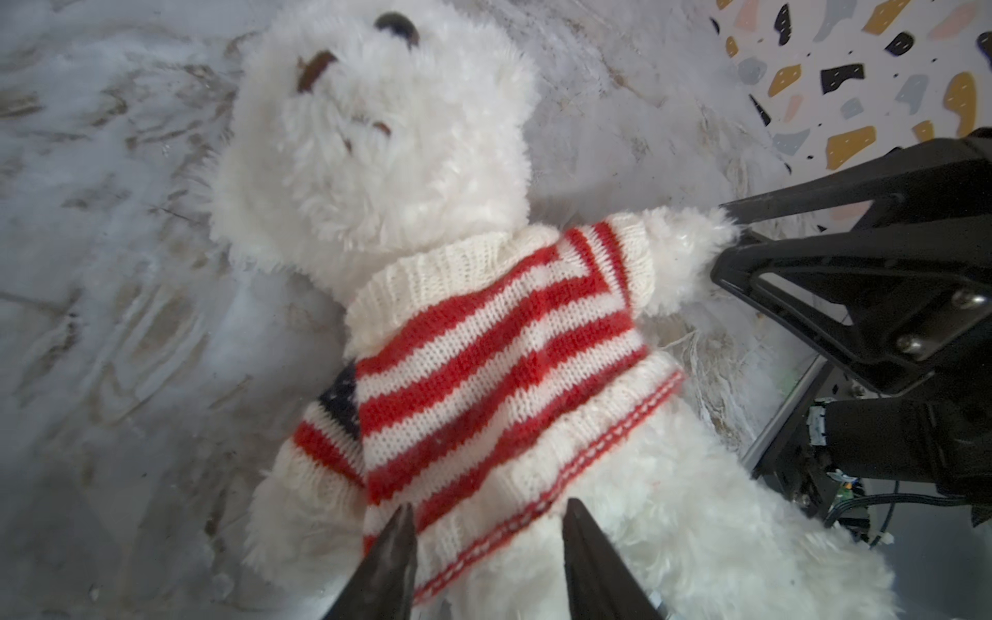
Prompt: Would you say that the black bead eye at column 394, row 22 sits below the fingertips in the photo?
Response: no

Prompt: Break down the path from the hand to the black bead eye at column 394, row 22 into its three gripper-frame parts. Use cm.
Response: left by 2.9 centimetres, then up by 11.9 centimetres, then forward by 7.8 centimetres

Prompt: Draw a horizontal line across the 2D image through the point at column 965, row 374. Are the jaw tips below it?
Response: yes

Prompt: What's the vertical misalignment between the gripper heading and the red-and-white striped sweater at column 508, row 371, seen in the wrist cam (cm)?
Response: up by 2.9 centimetres

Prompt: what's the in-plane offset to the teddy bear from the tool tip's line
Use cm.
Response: right by 0.5 centimetres, then up by 2.4 centimetres

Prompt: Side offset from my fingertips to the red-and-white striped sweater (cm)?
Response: right by 0.7 centimetres

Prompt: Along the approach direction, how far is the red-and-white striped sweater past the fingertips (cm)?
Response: around 2.7 centimetres

